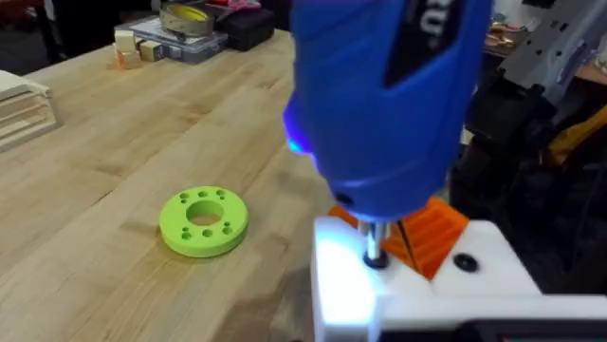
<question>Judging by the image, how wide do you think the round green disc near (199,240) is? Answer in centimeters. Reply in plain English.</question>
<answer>The real-world width of the round green disc near (199,240) is close to 8.5 cm.</answer>
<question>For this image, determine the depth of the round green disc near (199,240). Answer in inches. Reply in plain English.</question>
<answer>The round green disc near (199,240) appears at a camera distance of 12.9 in.</answer>
